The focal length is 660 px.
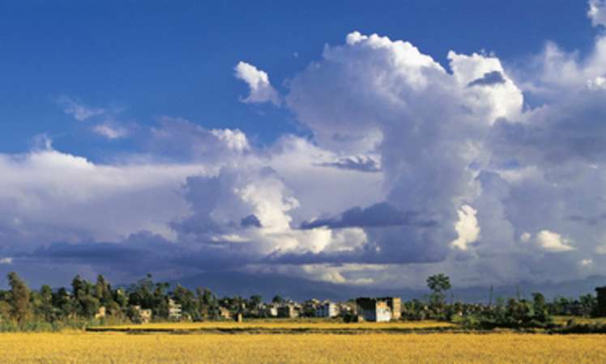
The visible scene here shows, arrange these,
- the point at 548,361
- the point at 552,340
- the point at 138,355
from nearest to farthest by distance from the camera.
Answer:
the point at 548,361 → the point at 138,355 → the point at 552,340

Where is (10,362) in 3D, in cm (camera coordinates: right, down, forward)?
(-2411, 1495, 5425)

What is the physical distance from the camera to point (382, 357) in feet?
177

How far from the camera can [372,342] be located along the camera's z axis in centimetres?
7362

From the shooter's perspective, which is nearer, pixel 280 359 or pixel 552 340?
pixel 280 359

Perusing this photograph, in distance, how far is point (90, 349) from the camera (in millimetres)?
68375

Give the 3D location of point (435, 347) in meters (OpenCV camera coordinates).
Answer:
(12.95, 16.20, 64.25)

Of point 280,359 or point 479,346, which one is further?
point 479,346

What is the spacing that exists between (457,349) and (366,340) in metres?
16.5

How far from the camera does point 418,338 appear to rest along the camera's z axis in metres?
79.4

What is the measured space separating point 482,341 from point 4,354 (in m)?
48.9

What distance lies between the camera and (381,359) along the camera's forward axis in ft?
170

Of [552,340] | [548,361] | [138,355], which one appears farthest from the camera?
[552,340]

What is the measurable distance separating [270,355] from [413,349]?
47.3 ft

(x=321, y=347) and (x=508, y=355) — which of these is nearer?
(x=508, y=355)

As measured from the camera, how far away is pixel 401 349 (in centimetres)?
6259

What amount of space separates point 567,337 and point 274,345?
34643 mm

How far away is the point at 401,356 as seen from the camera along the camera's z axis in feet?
179

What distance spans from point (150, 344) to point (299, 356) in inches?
1114

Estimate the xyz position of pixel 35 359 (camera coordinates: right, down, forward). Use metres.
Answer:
(-23.18, 15.39, 56.88)

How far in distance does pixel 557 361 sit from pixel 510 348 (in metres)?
12.8

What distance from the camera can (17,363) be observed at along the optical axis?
53094 mm

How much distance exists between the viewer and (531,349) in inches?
2413
